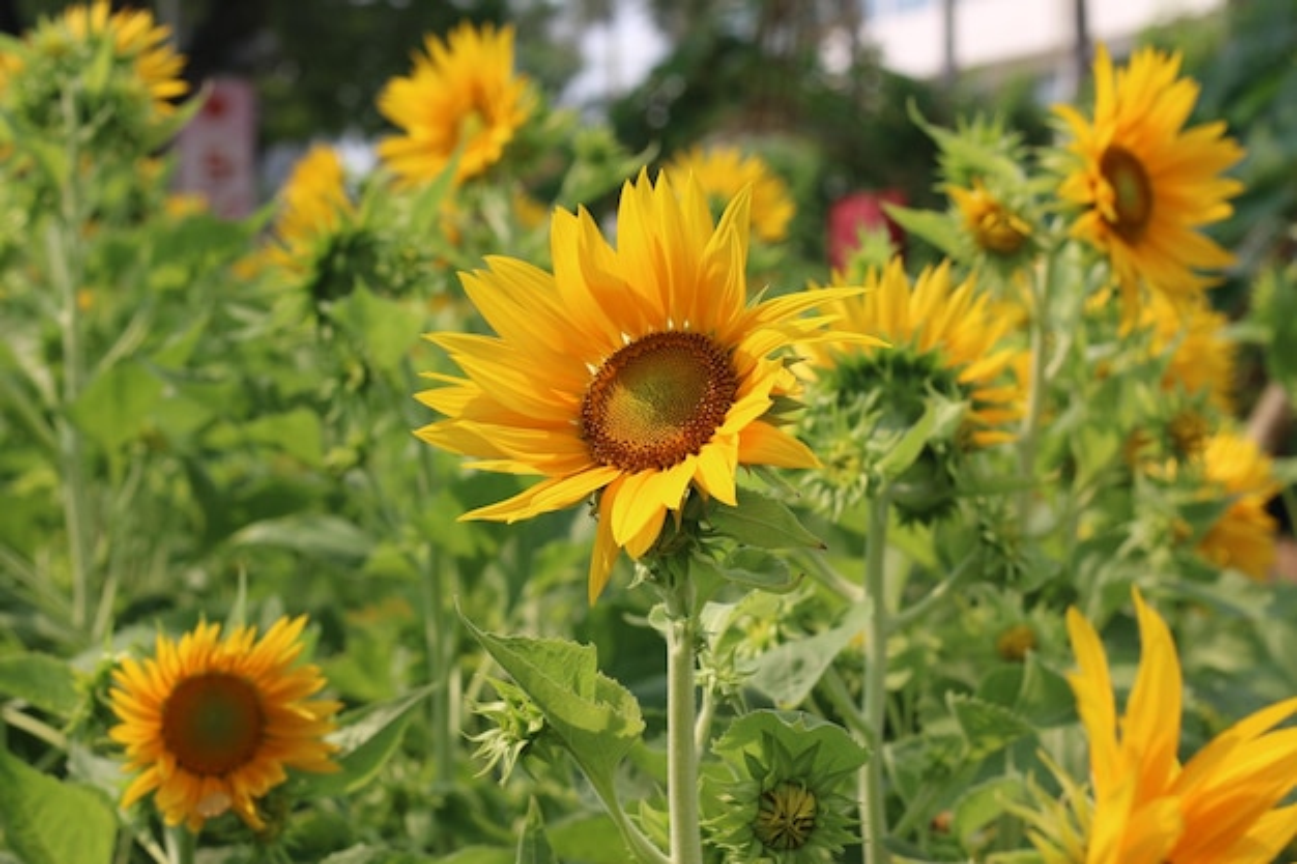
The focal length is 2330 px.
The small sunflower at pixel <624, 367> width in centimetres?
Around 15.9 centimeters

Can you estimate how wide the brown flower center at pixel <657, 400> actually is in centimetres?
Around 6.0 centimeters

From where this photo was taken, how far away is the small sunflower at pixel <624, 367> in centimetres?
Around 85.9 centimeters

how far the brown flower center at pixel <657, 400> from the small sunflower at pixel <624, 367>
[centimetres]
Around 3.2 centimeters

